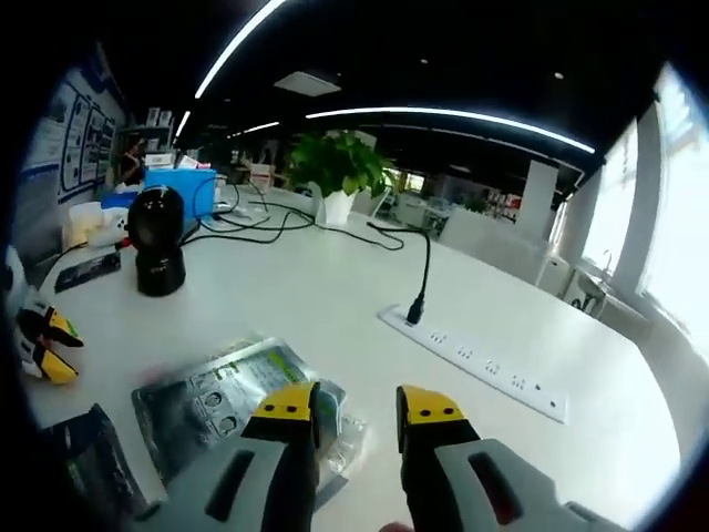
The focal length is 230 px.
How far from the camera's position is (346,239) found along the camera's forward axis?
0.615 meters

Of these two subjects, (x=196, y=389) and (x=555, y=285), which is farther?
(x=555, y=285)

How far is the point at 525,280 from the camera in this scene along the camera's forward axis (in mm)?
702

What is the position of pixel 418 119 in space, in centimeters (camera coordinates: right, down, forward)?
(103.0, -316.4, 398.8)

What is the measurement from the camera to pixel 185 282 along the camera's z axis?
0.265 m

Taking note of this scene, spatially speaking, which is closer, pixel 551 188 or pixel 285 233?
pixel 285 233

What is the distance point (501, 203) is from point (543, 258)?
14.840 ft

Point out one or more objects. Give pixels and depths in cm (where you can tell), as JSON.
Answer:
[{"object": "scanner", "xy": [156, 255]}, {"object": "dark packet", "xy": [95, 466]}, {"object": "silver packets", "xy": [215, 405], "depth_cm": 12.2}, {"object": "white power strip", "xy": [478, 361], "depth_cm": 25.6}, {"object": "potted plant", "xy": [337, 165], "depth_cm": 63.6}]

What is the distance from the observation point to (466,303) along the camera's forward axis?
41.2 cm

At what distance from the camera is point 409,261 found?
562mm

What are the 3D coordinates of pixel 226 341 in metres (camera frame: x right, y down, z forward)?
(-0.142, 0.069, 0.199)

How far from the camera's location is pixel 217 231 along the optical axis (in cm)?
47.8

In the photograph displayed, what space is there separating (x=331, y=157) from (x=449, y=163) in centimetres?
479.1

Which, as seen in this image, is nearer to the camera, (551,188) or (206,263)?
(206,263)

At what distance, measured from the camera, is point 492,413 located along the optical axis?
17.9 centimetres

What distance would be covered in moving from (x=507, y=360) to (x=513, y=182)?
526.5cm

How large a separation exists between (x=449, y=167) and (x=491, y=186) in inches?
39.98

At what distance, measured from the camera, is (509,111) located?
235.3 centimetres
